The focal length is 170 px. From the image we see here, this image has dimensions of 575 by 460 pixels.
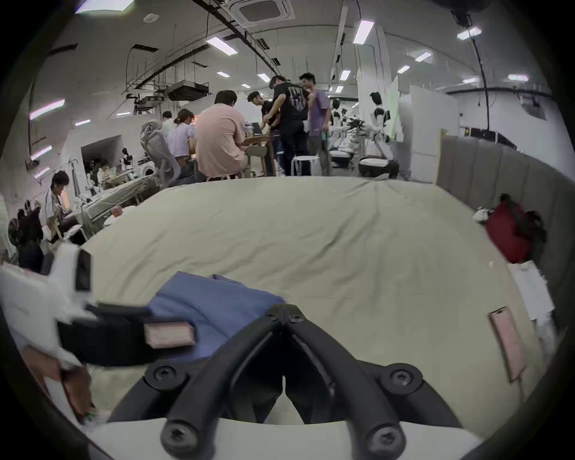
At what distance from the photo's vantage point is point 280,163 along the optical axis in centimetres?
207.7

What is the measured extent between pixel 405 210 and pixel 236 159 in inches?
51.48

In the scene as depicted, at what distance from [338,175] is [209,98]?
20.283 feet

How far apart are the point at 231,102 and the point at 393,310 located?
1768mm

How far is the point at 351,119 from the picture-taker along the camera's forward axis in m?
2.28

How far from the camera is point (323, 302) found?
0.25m

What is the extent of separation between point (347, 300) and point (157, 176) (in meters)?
2.00

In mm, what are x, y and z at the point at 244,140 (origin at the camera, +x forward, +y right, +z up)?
(1393, -393, 827)

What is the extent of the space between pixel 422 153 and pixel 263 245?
3226mm

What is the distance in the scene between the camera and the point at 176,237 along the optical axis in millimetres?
456

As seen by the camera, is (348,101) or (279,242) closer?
(279,242)

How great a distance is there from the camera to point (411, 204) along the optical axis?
0.55 meters

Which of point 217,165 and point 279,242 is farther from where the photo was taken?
point 217,165

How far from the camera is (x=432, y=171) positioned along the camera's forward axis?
217.2 centimetres

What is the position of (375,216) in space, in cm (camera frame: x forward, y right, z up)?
(48.4, 27.6, 4.3)

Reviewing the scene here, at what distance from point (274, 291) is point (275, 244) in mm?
139

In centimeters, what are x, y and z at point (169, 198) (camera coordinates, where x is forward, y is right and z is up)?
(86.3, -71.8, 19.3)

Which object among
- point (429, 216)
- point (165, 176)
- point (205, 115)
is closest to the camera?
point (429, 216)

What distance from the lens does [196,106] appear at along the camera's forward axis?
202.08 inches

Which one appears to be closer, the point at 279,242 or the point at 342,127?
the point at 279,242

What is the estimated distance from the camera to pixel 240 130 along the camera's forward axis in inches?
51.13

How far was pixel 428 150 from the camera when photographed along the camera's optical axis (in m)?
2.04

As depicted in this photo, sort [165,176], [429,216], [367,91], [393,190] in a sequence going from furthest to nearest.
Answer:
[367,91]
[165,176]
[393,190]
[429,216]
